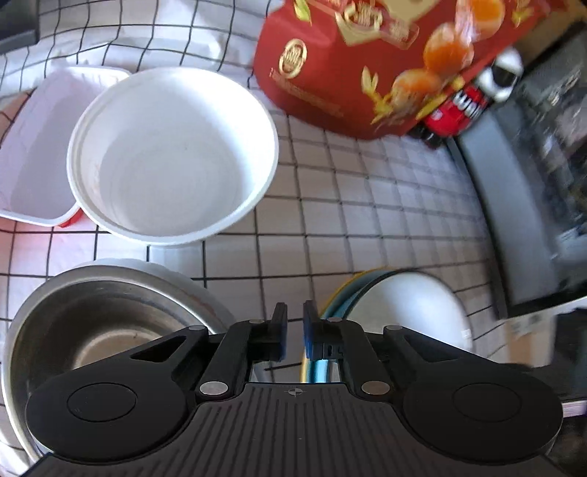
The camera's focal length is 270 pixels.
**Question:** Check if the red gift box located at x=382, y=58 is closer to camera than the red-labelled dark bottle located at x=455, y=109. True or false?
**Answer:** true

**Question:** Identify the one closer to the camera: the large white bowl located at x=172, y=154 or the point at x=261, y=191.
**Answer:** the point at x=261, y=191

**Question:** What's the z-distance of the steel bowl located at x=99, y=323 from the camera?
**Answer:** 147 mm

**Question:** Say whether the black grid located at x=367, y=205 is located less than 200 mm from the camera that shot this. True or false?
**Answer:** false

